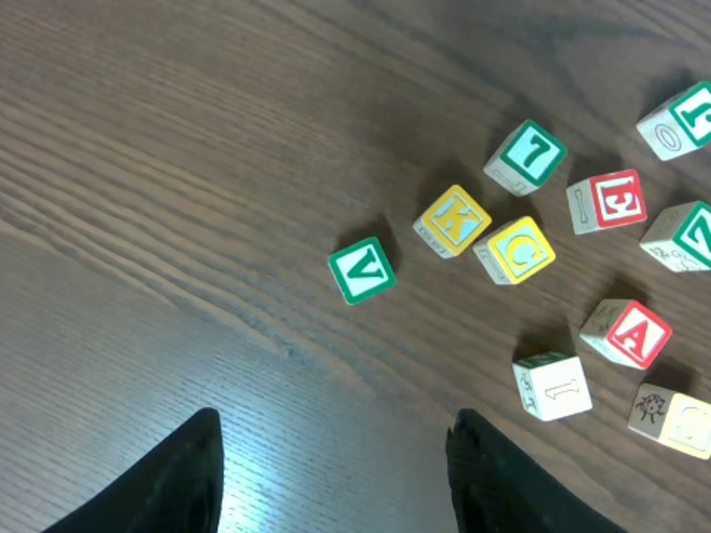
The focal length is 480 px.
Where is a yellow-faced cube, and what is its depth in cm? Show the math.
Location: (452, 222)
Endpoints: (430, 244), (473, 201)
Apparent size = √((473 - 430)² + (244 - 201)²) = 61 px
Actual size ≈ 3.4 cm
Depth = focal length × actual size / apparent size = 480 × 3.4 / 61 = 26.8 cm
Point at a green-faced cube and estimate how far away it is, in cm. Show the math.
Location: (360, 265)
Endpoints: (350, 245), (373, 295)
Apparent size = √((373 - 350)² + (295 - 245)²) = 55 px
Actual size ≈ 3.1 cm
Depth = focal length × actual size / apparent size = 480 × 3.1 / 55 = 27.1 cm
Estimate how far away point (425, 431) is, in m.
0.295
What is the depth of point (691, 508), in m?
0.294
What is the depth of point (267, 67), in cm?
30.6
